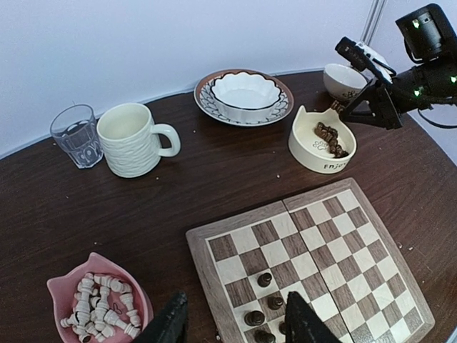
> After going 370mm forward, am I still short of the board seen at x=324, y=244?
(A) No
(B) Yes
A
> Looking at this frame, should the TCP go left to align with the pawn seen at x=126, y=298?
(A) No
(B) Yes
B
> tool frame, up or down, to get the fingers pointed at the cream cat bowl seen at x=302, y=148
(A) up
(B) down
B
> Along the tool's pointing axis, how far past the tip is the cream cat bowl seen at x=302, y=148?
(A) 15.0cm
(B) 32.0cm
B
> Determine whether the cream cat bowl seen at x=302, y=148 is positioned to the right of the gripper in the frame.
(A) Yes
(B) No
A
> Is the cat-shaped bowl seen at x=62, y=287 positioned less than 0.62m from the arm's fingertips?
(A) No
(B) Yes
B
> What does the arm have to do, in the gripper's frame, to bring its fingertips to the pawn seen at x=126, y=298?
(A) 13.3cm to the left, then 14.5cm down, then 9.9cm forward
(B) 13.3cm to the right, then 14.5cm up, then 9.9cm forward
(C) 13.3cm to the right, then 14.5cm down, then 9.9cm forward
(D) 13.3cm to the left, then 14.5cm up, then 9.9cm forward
A
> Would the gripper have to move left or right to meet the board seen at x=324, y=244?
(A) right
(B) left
A
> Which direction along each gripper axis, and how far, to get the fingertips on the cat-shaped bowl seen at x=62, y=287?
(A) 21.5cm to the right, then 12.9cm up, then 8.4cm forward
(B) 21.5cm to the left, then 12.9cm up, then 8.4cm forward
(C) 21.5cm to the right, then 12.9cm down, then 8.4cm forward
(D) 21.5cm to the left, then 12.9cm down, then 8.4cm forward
D
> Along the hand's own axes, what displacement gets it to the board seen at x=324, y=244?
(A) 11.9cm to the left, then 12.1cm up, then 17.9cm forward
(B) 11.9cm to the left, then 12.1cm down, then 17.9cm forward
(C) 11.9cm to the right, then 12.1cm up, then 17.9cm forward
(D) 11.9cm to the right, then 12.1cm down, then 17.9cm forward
D
